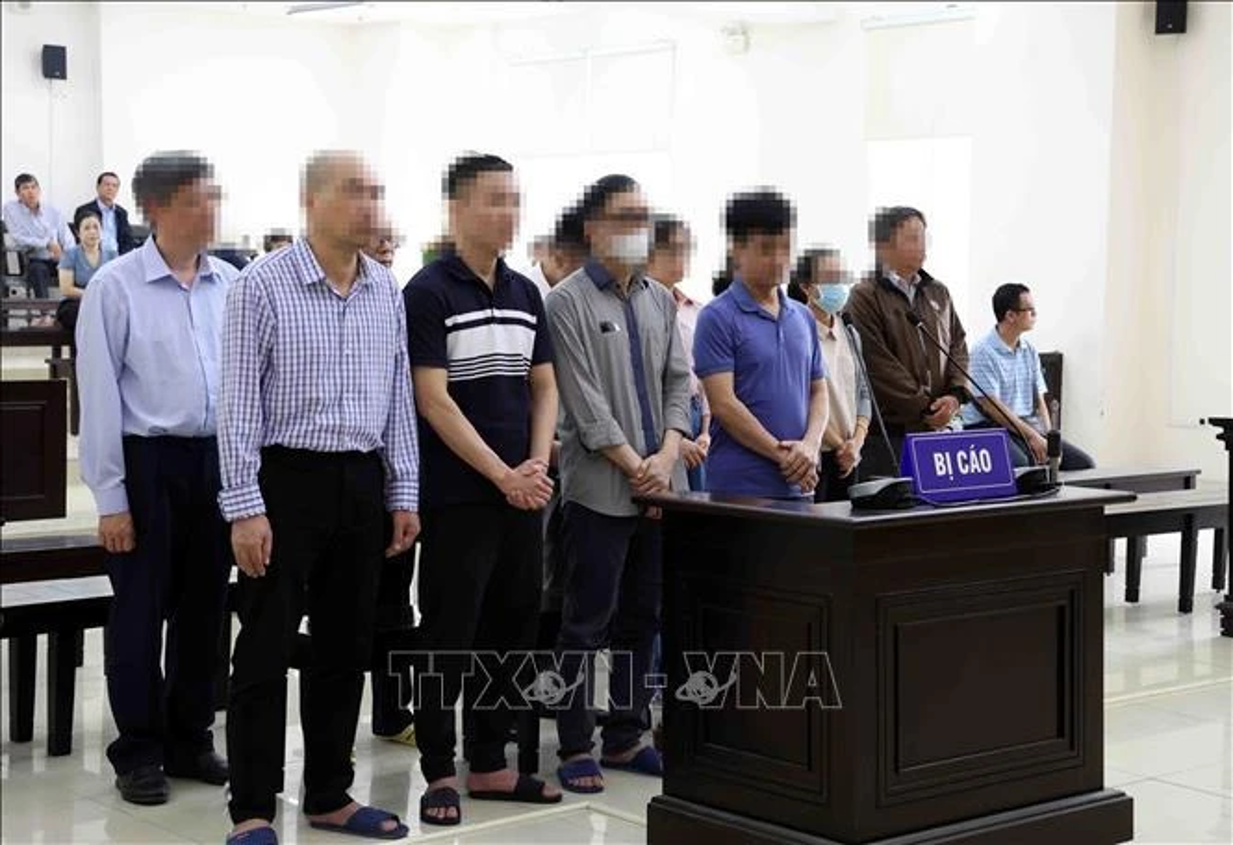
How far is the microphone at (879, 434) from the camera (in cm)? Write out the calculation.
Opposite edges: (850, 313), (863, 482)
Physical size across the view ≈ 31.8 cm
Size in the image = √((863 - 850)² + (482 - 313)²) = 169 px
Focal length ≈ 1830 px
Depth = focal length · physical size / size in the image = 1830 · 31.8 / 169 = 344.3 cm
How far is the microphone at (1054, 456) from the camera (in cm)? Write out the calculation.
Opposite edges: (1052, 429), (1054, 484)
Physical size across the view ≈ 12.9 cm
Size in the image = √((1054 - 1052)² + (484 - 429)²) = 55 px
Depth = focal length · physical size / size in the image = 1830 · 12.9 / 55 = 429.2 cm
